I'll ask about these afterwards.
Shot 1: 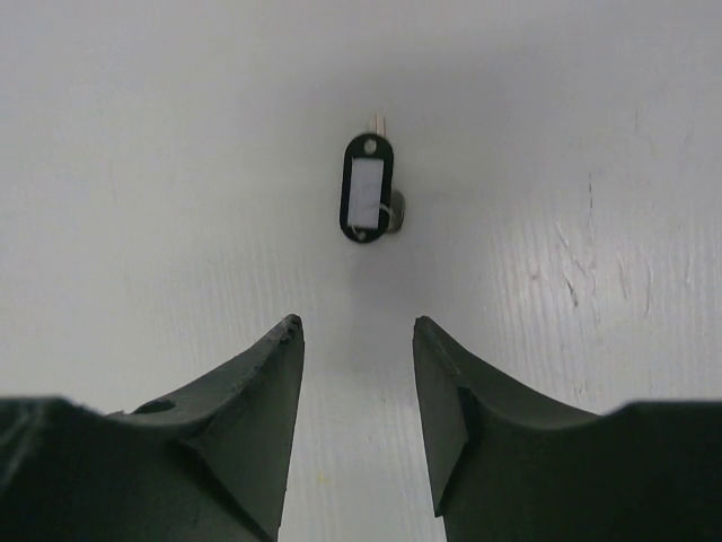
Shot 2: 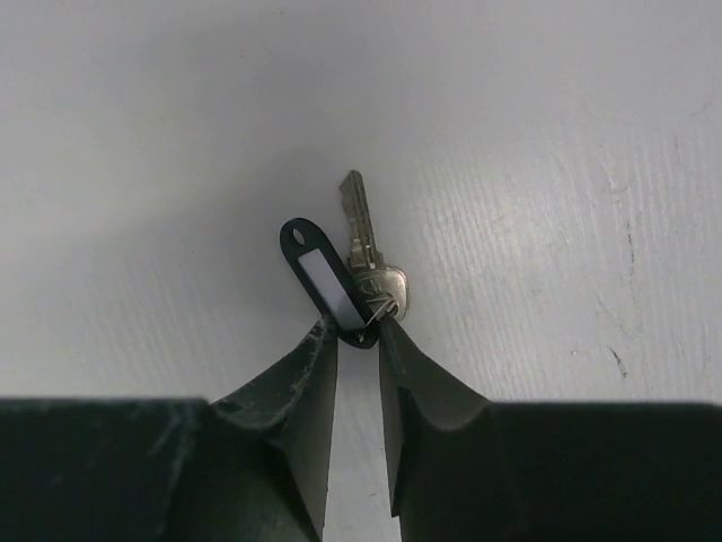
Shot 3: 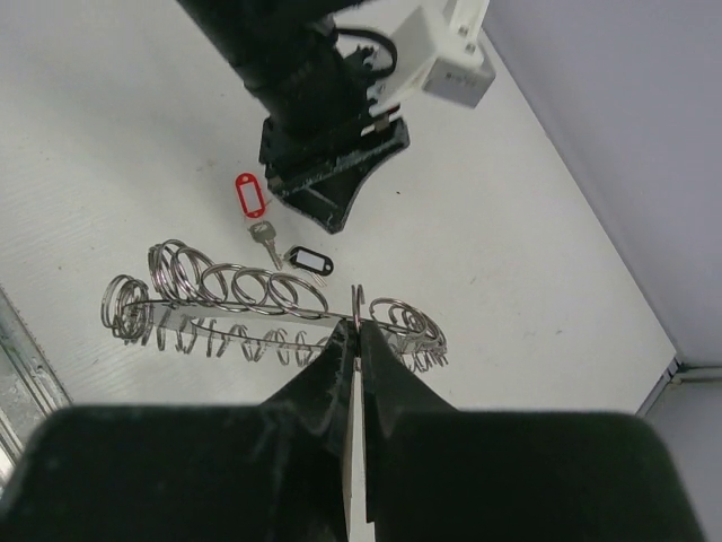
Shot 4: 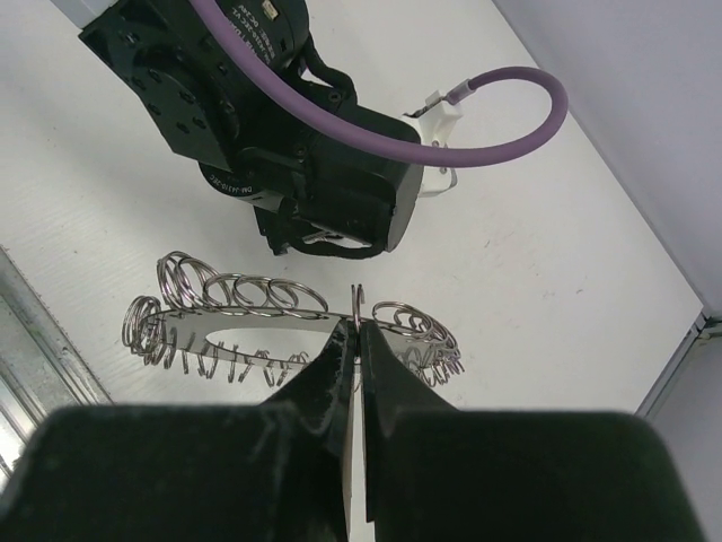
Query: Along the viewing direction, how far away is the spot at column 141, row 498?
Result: The z-distance from the camera to the spot at column 141, row 498 is 3.0 cm.
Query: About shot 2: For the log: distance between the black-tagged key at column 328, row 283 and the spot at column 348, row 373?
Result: A straight line from the black-tagged key at column 328, row 283 to the spot at column 348, row 373 would be 3.4 cm long.
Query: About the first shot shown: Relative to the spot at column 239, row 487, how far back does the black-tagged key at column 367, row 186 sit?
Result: The camera's distance to the black-tagged key at column 367, row 186 is greater than its distance to the spot at column 239, row 487 by 12.4 cm.
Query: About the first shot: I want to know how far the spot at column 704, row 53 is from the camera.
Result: The range from the camera to the spot at column 704, row 53 is 16.4 cm.
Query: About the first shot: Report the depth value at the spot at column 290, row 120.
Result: The photo places the spot at column 290, row 120 at a depth of 20.1 cm.
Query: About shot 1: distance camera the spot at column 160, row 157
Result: The range from the camera to the spot at column 160, row 157 is 21.7 cm.
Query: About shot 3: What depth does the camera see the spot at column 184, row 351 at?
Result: The scene depth at the spot at column 184, row 351 is 38.6 cm.
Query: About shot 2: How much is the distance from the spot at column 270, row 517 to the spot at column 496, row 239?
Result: The segment joining the spot at column 270, row 517 and the spot at column 496, row 239 has a length of 11.4 cm.
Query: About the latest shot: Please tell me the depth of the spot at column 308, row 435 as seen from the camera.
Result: The estimated depth of the spot at column 308, row 435 from the camera is 4.1 cm.
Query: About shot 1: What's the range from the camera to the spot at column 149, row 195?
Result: The camera's distance to the spot at column 149, row 195 comes out to 22.1 cm.
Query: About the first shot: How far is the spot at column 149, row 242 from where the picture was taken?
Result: The camera's distance to the spot at column 149, row 242 comes out to 22.4 cm.
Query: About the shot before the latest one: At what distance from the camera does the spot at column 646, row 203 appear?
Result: In camera coordinates, the spot at column 646, row 203 has a depth of 63.4 cm.
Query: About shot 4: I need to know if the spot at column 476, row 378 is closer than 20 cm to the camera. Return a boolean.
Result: False
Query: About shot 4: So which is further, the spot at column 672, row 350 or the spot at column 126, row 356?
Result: Of the two, the spot at column 672, row 350 and the spot at column 126, row 356, the farther is the spot at column 672, row 350.
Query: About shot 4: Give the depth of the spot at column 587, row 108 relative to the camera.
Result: The camera's distance to the spot at column 587, row 108 comes out to 65.0 cm.
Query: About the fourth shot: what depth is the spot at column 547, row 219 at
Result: In camera coordinates, the spot at column 547, row 219 has a depth of 57.9 cm.
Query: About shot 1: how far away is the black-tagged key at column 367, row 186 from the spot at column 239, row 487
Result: distance from the spot at column 239, row 487 to the black-tagged key at column 367, row 186 is roughly 14.6 cm
